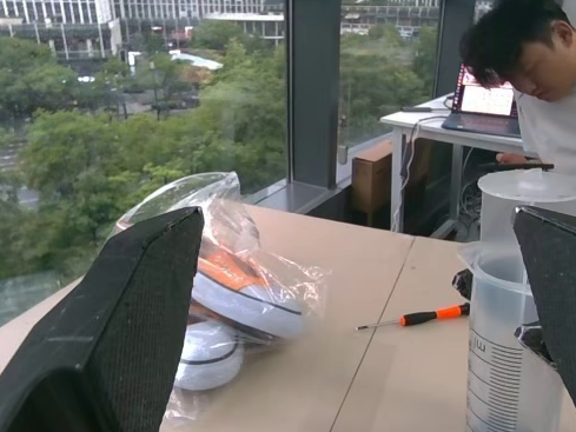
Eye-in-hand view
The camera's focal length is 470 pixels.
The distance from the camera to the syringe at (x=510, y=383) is 0.232 m.
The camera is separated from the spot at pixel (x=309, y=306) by 0.465 m.
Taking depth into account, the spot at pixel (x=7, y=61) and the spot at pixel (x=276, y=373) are 0.833 m apart.
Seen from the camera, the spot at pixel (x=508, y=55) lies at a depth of 0.945 m.
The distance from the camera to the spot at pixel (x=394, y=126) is 1.645 m.
